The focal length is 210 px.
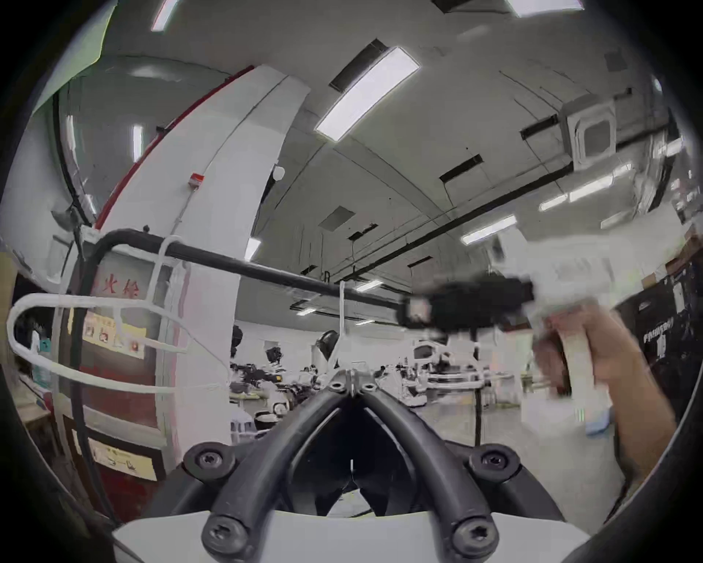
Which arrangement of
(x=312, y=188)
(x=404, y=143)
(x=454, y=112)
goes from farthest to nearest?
(x=312, y=188) > (x=404, y=143) > (x=454, y=112)

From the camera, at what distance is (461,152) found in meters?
2.85

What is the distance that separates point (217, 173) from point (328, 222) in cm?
353.6

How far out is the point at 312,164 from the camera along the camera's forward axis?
126.78 inches

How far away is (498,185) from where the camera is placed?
322.8 centimetres

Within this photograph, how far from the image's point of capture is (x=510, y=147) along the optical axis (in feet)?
7.89

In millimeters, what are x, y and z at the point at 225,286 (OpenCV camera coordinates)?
(-727, 21, 1063)

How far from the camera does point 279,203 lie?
4.10 metres

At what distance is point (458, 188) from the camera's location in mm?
3571

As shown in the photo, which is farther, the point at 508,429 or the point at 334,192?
the point at 334,192

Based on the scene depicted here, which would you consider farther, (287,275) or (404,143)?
(404,143)

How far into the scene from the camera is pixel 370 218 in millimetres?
4465

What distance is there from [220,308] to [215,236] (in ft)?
1.47

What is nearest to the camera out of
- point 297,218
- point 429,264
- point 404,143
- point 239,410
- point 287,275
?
point 287,275

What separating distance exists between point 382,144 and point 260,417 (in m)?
5.02

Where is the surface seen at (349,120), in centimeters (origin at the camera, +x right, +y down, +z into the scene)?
(-2.8, -160.8, 166.2)

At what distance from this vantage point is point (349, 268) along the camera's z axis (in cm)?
605.3

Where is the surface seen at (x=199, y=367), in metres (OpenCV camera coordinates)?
(-0.782, 0.438, 0.825)

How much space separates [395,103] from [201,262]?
345.1 cm

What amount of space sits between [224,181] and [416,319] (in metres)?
1.60

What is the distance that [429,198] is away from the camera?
3.92 metres

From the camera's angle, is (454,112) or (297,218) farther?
(297,218)

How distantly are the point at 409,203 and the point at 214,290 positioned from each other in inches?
156.09
